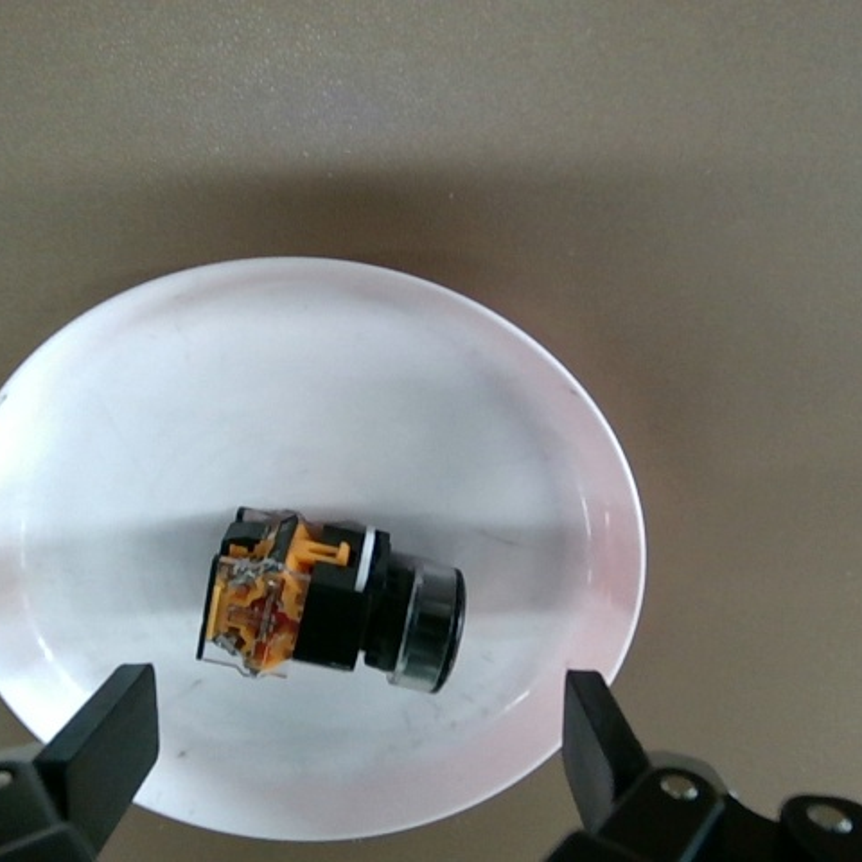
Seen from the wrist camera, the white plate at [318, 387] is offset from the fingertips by 1.3 centimeters left.
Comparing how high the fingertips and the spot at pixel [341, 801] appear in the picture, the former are higher.
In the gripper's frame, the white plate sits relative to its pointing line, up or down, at 7.0 centimeters up.
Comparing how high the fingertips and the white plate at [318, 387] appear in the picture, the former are lower.
